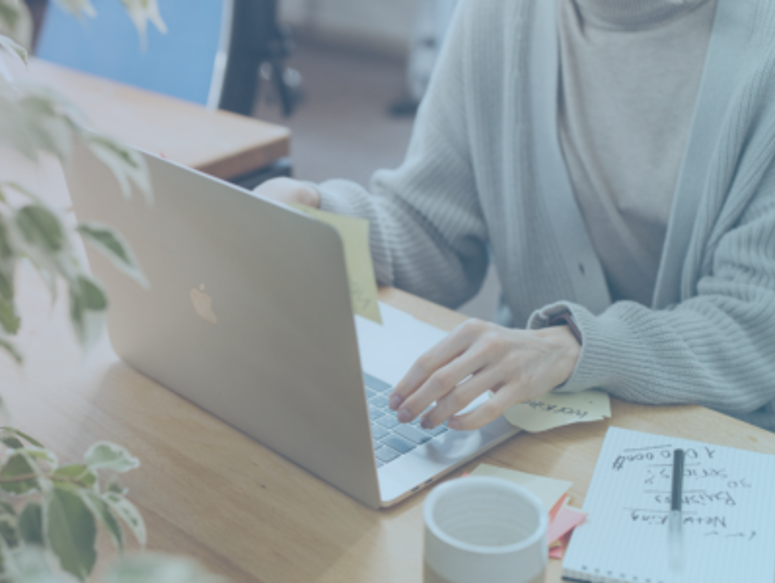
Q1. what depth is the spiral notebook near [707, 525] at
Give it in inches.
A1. 35.8 in

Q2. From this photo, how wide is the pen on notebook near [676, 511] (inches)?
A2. 0.3 in

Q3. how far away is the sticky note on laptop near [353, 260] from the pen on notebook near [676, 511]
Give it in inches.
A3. 13.0 in

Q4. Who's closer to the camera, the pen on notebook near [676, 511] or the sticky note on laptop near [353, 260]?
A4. The pen on notebook

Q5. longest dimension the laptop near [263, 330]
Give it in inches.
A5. 14.3 in

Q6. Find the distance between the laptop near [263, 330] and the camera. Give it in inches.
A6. 36.6 in

